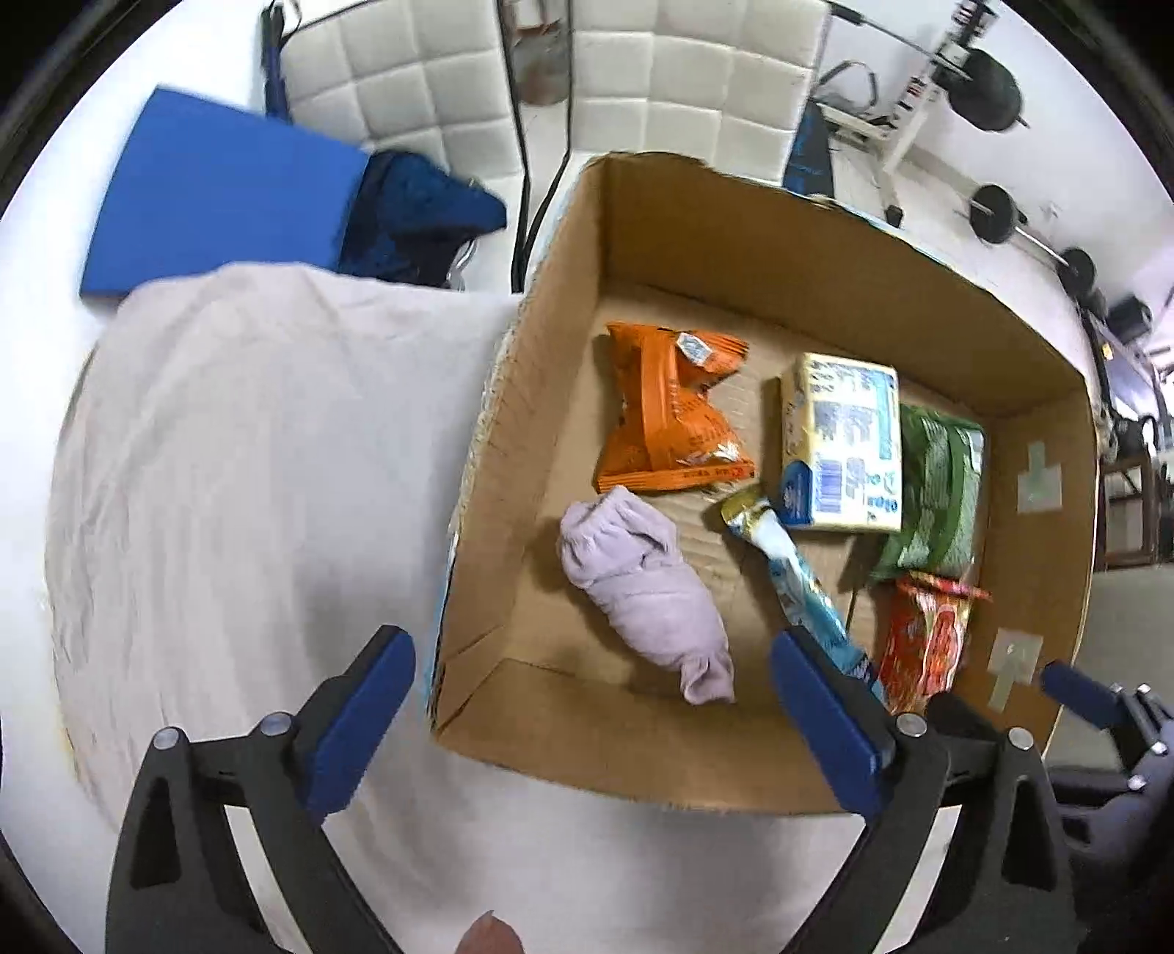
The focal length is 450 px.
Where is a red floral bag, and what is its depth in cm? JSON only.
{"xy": [925, 639], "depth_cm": 18.7}
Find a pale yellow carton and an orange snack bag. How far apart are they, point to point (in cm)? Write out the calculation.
Pale yellow carton: at (844, 441), depth ≈ 19.6 cm
Orange snack bag: at (672, 412), depth ≈ 19.3 cm
Gap across the image ≈ 9.0 cm
Depth gap = 19.6 - 19.3 = 0.3 cm
Straight-line distance = sqrt(gap across the image^2 + depth gap^2) = sqrt(9.0^2 + 0.3^2) = 9.0 cm
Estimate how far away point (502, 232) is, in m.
0.60
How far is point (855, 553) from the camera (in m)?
0.23
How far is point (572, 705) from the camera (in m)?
0.19
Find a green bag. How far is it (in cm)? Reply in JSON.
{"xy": [936, 492], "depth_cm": 19.5}
